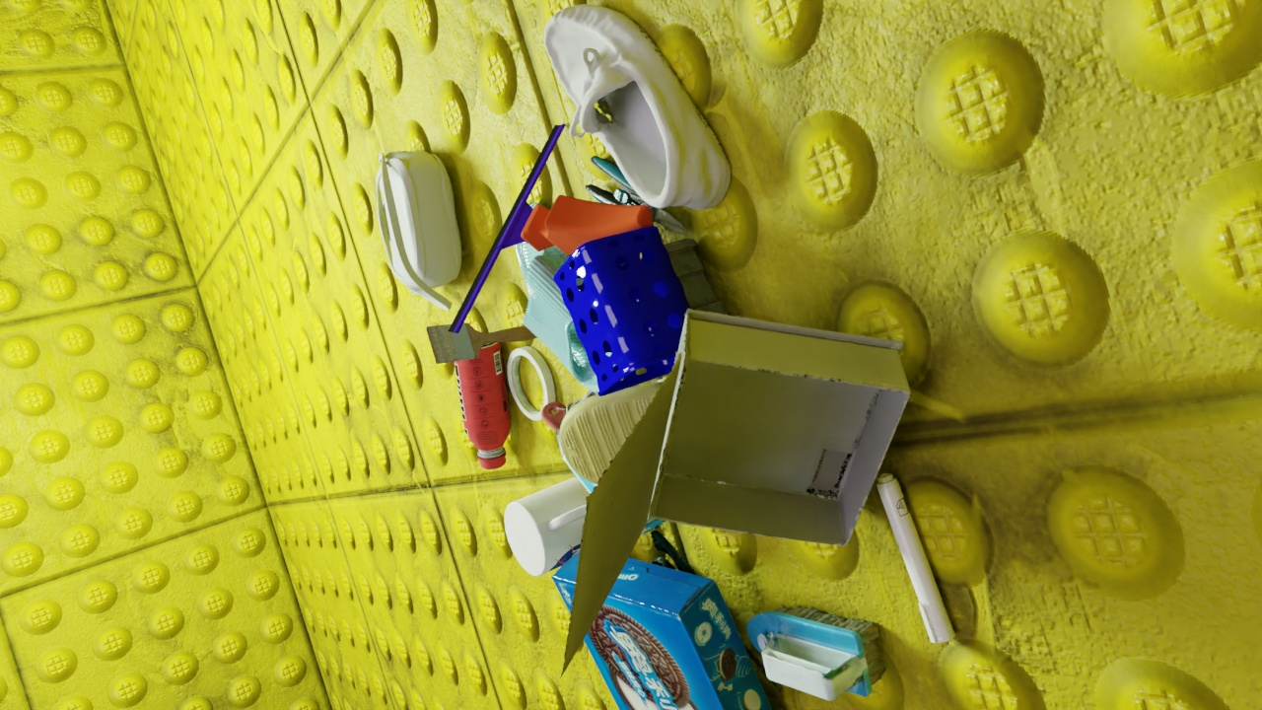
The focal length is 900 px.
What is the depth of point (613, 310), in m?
0.727
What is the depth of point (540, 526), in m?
1.020
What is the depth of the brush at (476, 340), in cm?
102.7
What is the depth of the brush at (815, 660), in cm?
78.5
